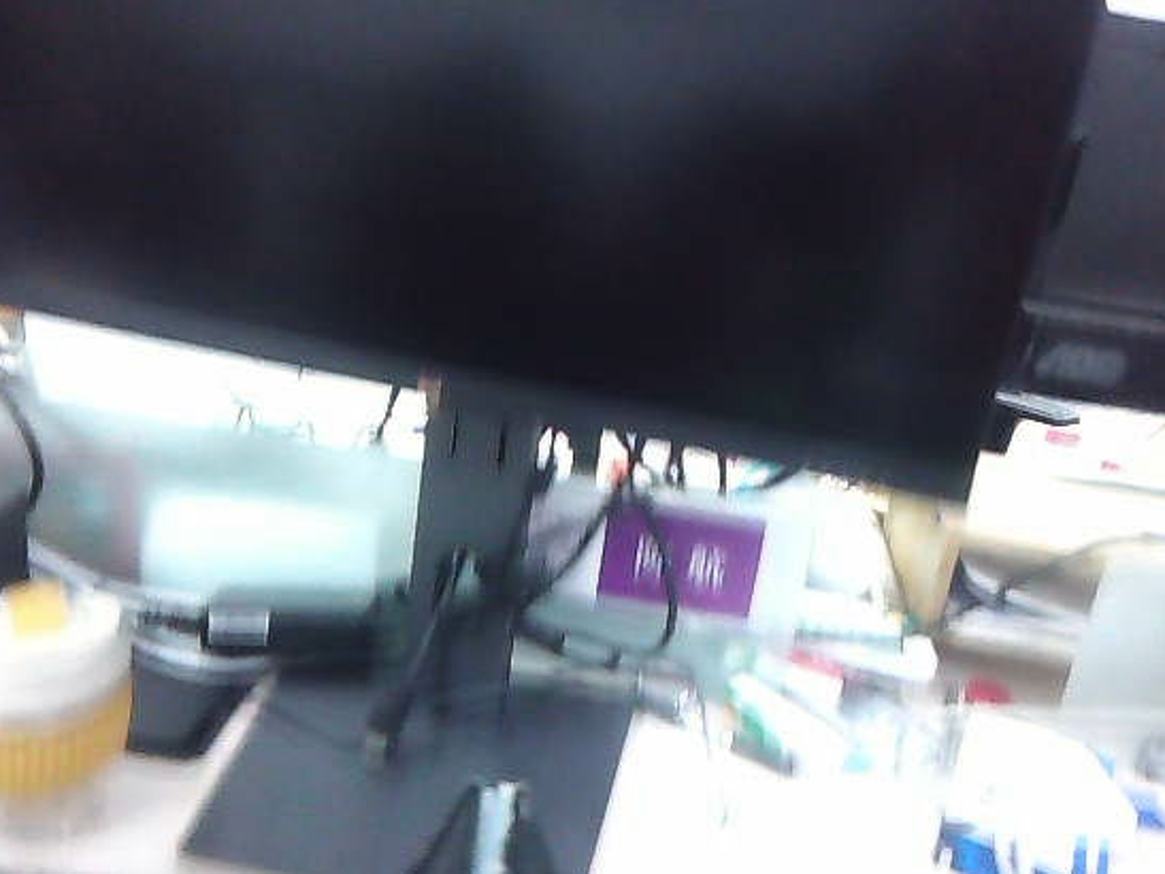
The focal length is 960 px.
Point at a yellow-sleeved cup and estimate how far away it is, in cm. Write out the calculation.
Pixel: (37, 708)
Edges: (39, 580), (39, 798)
Size in pixels = 798 - 580 = 218 px
Real size ~ 11.3 cm
Distance from the camera = focal length * real size / size in pixels = 960 * 11.3 / 218 = 49.8 cm
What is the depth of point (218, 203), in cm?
51.1
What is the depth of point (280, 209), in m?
0.503
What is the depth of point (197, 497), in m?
0.728
